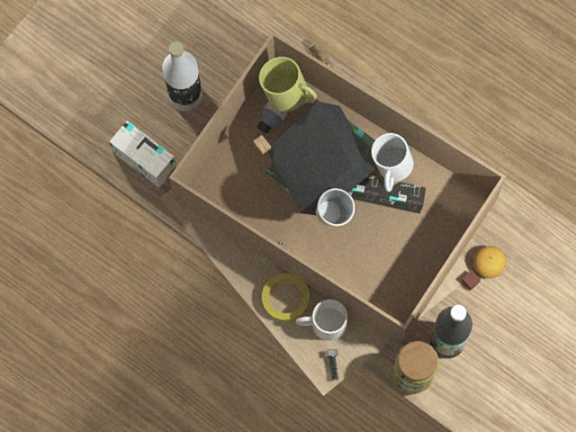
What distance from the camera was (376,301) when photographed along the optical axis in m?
3.920

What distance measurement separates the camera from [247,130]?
158.53 inches

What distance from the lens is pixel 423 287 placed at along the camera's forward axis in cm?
392.7

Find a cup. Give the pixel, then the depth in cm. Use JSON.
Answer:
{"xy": [335, 208], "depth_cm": 384.8}

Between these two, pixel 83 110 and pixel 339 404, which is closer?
pixel 83 110

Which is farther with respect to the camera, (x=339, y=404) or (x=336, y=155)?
(x=339, y=404)

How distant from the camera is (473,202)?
13.048 ft

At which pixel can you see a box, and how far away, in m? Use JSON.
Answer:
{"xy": [319, 156], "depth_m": 3.829}

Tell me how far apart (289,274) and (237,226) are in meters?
0.171

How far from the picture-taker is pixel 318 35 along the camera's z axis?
16.657 feet

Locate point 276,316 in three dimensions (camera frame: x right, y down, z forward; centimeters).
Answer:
(-2.5, 21.9, 389.2)

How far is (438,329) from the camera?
371.1 cm

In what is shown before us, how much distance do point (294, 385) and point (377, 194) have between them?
104.0 centimetres

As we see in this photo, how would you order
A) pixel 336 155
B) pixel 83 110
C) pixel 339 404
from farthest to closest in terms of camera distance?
pixel 339 404 → pixel 83 110 → pixel 336 155

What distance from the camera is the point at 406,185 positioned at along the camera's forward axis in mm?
3941

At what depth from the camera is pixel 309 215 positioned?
3973 mm

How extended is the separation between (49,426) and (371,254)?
1273 millimetres

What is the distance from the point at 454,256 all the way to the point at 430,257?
0.123m

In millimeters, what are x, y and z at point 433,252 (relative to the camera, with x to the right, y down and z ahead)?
(321, 81, 3947)
